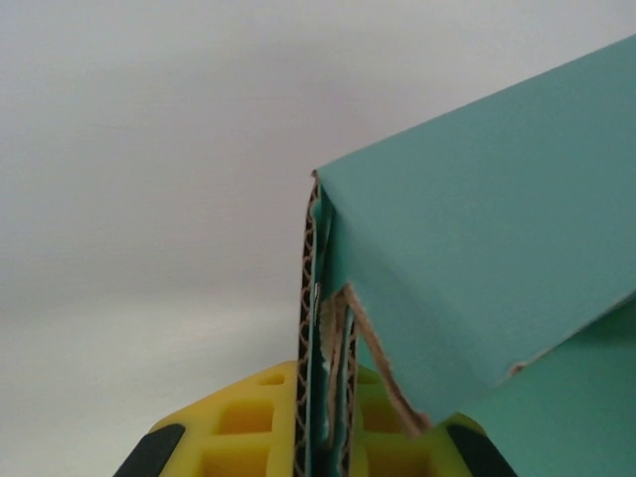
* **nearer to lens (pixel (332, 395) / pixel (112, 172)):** Pixel (332, 395)
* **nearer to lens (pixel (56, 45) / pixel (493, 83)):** Pixel (56, 45)
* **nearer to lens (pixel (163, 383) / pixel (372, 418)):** Pixel (372, 418)
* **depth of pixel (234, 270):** 23 cm
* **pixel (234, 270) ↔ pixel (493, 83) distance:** 27 cm
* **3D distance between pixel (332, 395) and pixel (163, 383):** 16 cm
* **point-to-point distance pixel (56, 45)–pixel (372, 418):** 28 cm
